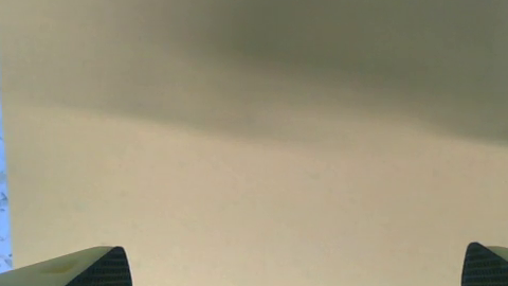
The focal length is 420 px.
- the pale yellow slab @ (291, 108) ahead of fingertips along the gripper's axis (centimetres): 4.6
